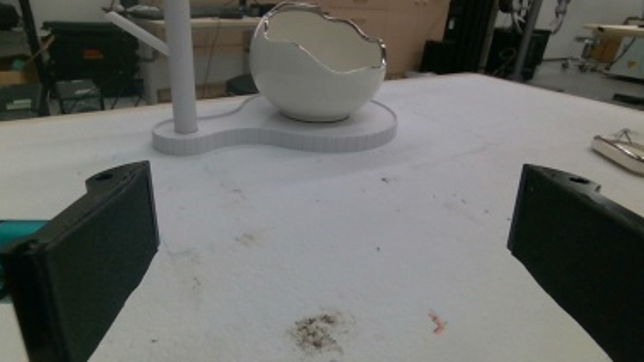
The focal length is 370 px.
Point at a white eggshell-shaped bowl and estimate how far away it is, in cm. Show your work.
Location: (296, 82)
Edge pixels: (253, 36), (372, 95)
Apparent size = √((372 − 253)² + (95 − 36)²) = 133 px
True size ≈ 12.5 cm
Depth = focal length × true size / apparent size = 370 × 12.5 / 133 = 34.8 cm
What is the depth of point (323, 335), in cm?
15.7
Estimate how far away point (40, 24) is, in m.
2.510
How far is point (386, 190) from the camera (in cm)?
27.7
